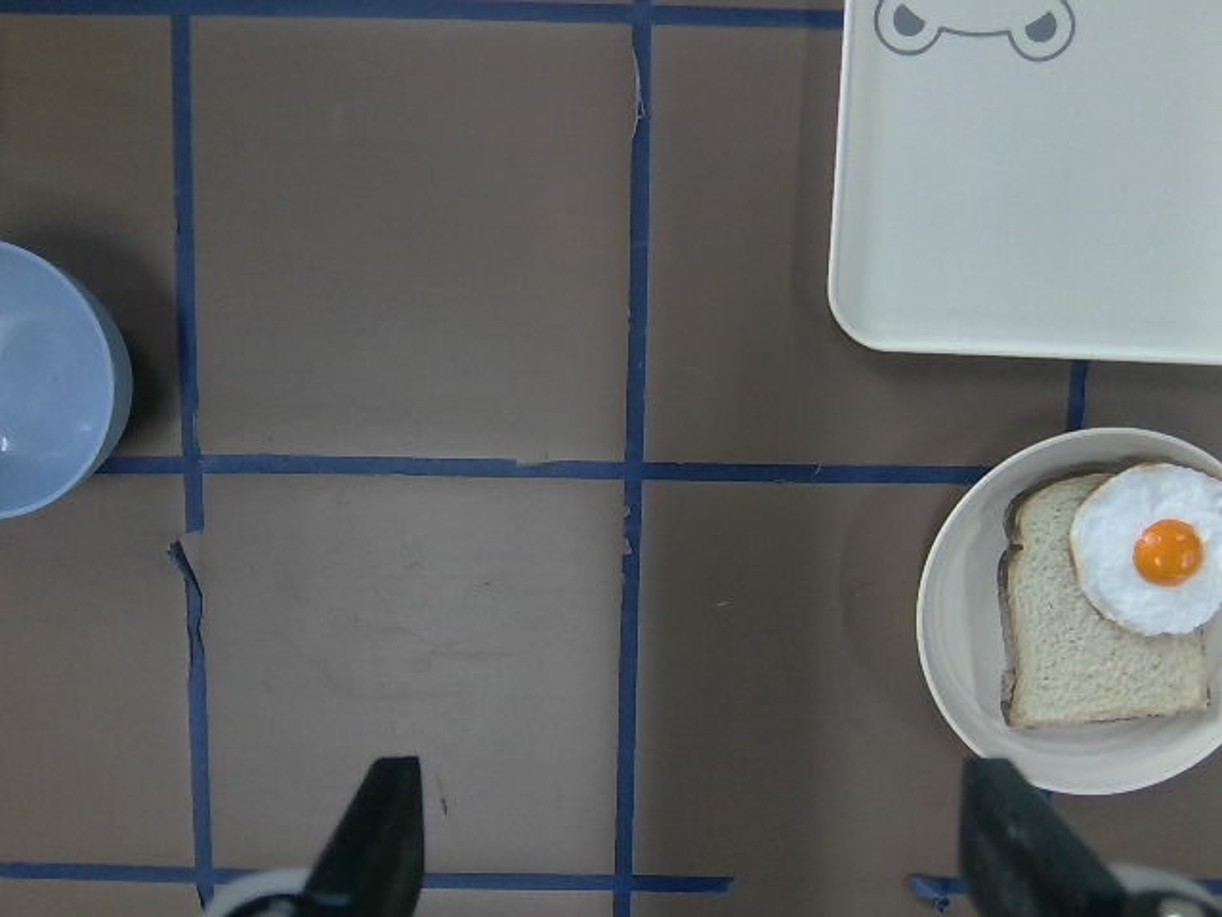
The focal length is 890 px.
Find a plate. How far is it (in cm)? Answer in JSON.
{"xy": [1096, 759], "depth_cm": 48.5}
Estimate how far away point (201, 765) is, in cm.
49.7
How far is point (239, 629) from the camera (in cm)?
48.9
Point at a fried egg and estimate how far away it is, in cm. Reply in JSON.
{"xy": [1148, 530], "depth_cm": 46.0}
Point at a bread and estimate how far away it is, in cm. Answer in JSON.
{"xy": [1075, 667], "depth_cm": 47.4}
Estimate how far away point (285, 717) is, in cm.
49.4
